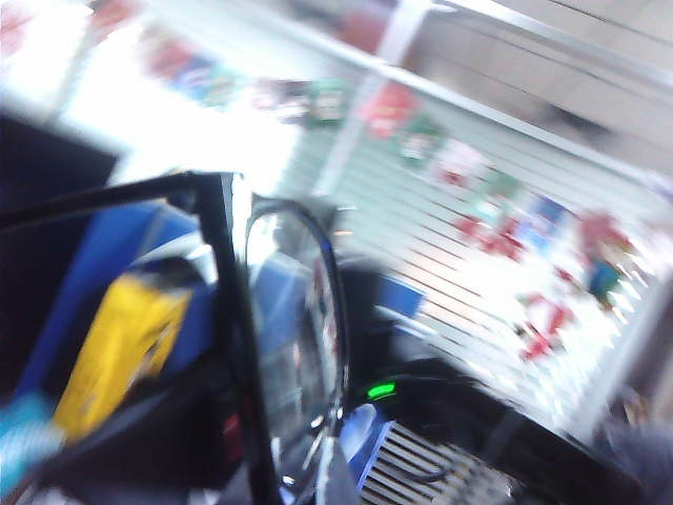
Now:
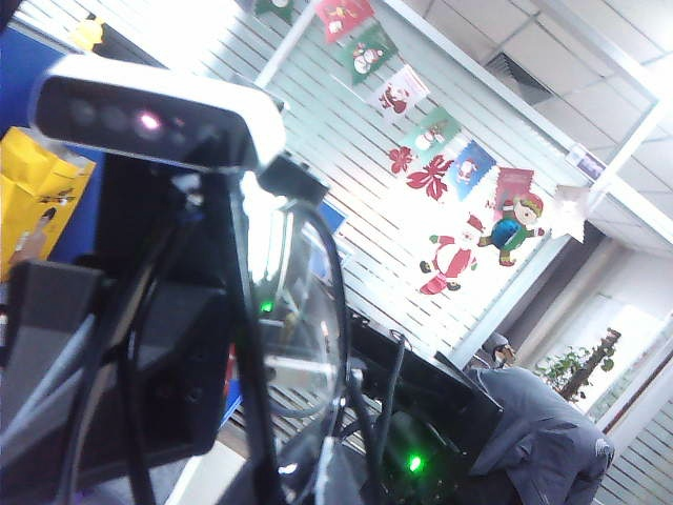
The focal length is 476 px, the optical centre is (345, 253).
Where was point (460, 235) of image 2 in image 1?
[547, 288]
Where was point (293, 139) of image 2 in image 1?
[362, 232]
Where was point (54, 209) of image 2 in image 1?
[156, 344]
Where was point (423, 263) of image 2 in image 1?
[515, 326]
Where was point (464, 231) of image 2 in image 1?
[551, 284]
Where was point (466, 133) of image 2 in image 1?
[530, 189]
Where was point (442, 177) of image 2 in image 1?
[515, 236]
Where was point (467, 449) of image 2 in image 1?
moved
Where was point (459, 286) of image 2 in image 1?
[561, 343]
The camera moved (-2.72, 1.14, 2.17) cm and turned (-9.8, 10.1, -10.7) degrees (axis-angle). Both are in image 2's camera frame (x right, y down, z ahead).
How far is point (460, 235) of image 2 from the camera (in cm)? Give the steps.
Match in image 1: (547, 288)
Lens distortion: small
Without the rotation = (547, 288) rotated by (9.8, -10.1, 10.7) degrees = (452, 234)
Shift in x = 452 - 460 = -8 px, too small to triangulate
Depth by eye ~ 210.1 cm
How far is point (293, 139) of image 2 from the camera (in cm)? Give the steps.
Match in image 1: (362, 232)
Lens distortion: small
Without the rotation = (362, 232) rotated by (9.8, -10.1, 10.7) degrees = (289, 144)
Shift in y = 144 - 139 = 5 px, too small to triangulate
Depth by eye ~ 209.4 cm
